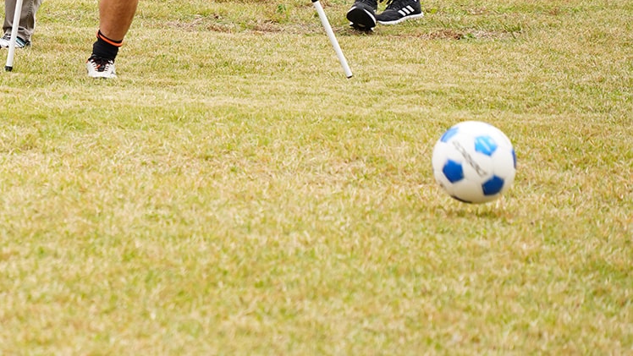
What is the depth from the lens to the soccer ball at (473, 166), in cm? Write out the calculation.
Opposite edges: (431, 160), (516, 160)
Physical span across the view ≈ 23.6 cm
Apparent span = 516 − 431 = 85 px
Focal length ≈ 2770 px
Depth = focal length × physical span ÷ apparent span = 2770 × 23.6 ÷ 85 = 769.1 cm
